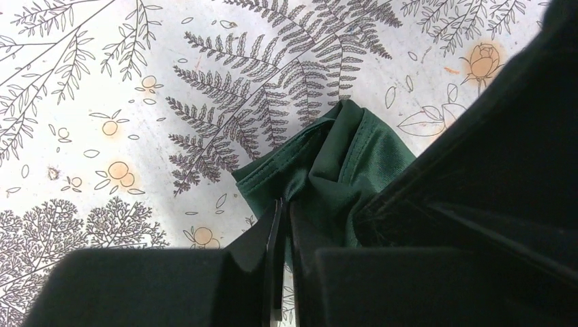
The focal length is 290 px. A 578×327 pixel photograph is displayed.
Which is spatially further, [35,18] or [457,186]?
[35,18]

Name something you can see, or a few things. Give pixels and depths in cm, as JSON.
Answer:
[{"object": "napkin", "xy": [347, 150], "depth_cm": 15.1}]

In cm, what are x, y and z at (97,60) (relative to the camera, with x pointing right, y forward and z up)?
(-10.8, 16.3, 6.0)

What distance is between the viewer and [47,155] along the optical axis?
163 mm

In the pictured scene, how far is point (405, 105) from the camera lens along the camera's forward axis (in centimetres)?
16.1

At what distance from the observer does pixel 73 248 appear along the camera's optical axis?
162mm

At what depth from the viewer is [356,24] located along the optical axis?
16.2 centimetres

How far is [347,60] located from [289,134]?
52 mm

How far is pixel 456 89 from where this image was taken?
161 mm

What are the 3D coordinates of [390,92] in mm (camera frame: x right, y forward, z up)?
(55, 161, 41)

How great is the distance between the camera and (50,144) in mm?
163

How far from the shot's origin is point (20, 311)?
0.532ft

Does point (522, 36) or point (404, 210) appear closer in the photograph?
point (404, 210)

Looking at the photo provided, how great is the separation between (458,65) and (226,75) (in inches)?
5.06

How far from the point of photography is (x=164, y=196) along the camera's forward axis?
162 mm

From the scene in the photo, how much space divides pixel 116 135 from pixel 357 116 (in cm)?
13.3

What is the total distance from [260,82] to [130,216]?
0.340 ft
